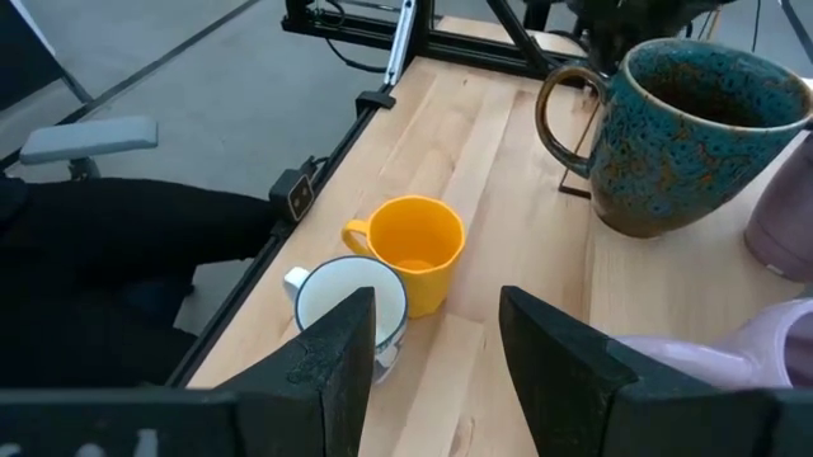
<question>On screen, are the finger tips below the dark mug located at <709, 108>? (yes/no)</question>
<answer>yes</answer>
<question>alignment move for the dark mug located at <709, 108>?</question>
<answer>right 19.9 cm, then up 3.7 cm</answer>
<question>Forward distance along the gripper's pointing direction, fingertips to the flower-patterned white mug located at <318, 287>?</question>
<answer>19.3 cm</answer>
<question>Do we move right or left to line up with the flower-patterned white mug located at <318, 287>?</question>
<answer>left</answer>
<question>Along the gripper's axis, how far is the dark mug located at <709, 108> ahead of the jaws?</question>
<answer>19.6 cm</answer>
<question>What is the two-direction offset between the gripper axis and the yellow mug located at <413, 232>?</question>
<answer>left 0.2 cm, then down 9.3 cm</answer>
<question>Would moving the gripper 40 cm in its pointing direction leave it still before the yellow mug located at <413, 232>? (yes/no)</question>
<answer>no</answer>
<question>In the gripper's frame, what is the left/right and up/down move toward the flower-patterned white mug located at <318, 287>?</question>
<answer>left 7.9 cm, then down 10.0 cm</answer>
